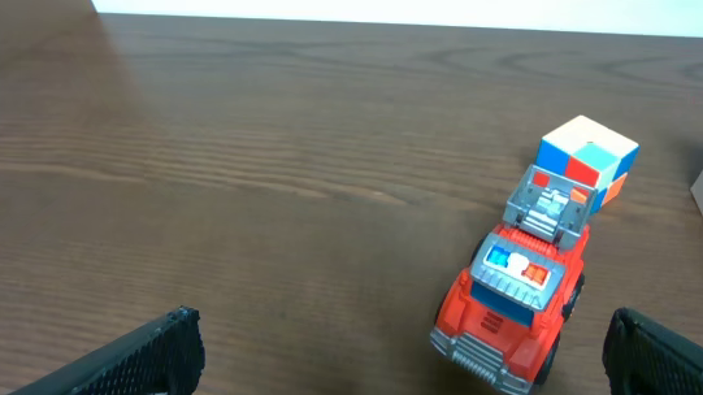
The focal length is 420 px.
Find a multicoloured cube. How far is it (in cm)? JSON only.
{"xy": [585, 151], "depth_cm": 29.4}
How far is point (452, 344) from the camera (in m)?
0.214
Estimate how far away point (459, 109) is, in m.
0.426
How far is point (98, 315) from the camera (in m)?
0.260
